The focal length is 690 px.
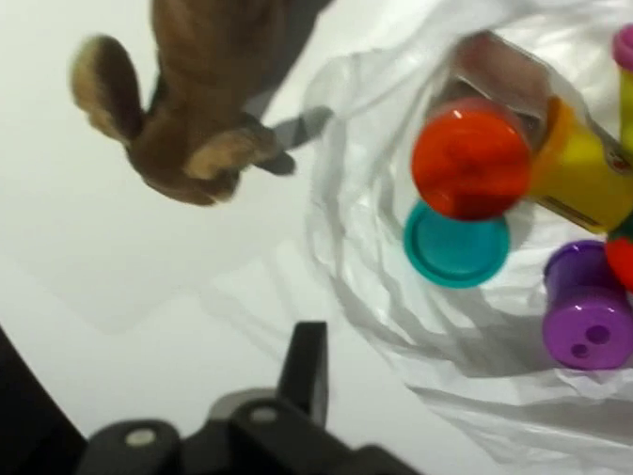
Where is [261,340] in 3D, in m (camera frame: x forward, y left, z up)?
(0.469, 0.037, -0.070)

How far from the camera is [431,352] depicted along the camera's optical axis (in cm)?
33.4

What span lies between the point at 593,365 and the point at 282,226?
0.193 meters

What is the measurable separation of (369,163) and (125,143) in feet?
0.390

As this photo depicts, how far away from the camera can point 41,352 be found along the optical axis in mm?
537

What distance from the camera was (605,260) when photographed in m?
0.344

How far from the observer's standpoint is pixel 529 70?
289mm

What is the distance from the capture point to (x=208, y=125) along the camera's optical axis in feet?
1.124

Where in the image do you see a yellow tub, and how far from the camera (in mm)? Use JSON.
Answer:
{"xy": [589, 172], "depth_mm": 303}

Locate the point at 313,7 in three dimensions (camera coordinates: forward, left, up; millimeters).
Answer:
(347, 1, 114)

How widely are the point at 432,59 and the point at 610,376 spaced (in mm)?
175

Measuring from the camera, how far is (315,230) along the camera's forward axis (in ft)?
1.162

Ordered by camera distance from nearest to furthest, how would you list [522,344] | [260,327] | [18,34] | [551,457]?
[551,457]
[522,344]
[18,34]
[260,327]

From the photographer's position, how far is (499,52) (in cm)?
29.4

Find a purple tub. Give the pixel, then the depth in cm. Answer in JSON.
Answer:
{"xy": [589, 313], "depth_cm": 31.8}

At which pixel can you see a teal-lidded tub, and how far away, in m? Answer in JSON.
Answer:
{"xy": [458, 245], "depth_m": 0.328}

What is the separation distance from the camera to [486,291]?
39.0cm

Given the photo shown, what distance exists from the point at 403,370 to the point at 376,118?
0.399ft

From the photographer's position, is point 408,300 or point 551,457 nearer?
point 551,457

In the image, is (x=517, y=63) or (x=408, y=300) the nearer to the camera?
(x=517, y=63)
